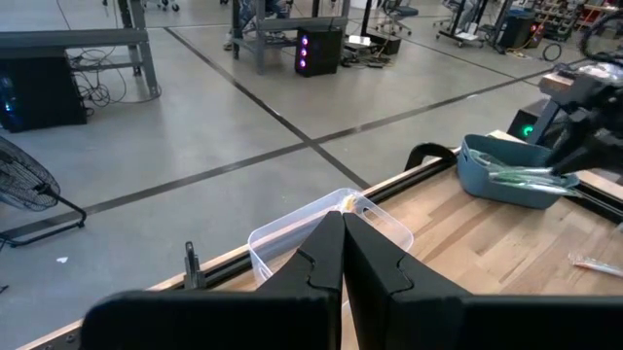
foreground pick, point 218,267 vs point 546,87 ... point 218,267
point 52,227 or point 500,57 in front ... point 52,227
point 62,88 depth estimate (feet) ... 7.0
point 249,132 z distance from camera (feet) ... 8.1
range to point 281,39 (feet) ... 12.2
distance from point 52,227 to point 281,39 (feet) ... 10.0
